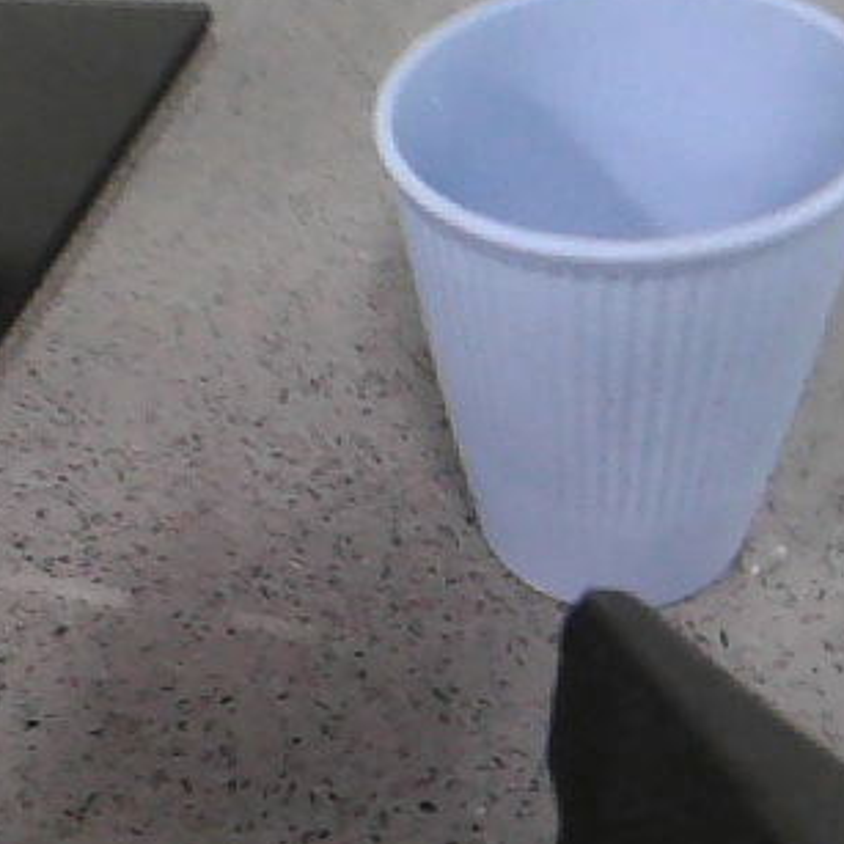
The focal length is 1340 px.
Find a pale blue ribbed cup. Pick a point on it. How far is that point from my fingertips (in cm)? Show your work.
Where the fingertips would meet: at (262, 694), depth ≈ 11.7 cm
Pale blue ribbed cup: at (633, 158), depth ≈ 26.9 cm
Ahead = object depth - fingertip depth = 26.9 - 11.7 = 15.2 cm
Right of the fingertips ≈ 7.5 cm
Down from the fingertips ≈ -6.6 cm
Straight-line distance = √(ahead² + right² + down²) = √(15.2² + 7.5² + (-6.6)²) = 18.2 cm
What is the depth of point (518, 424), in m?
0.237
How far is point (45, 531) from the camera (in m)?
0.315
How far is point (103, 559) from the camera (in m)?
0.306
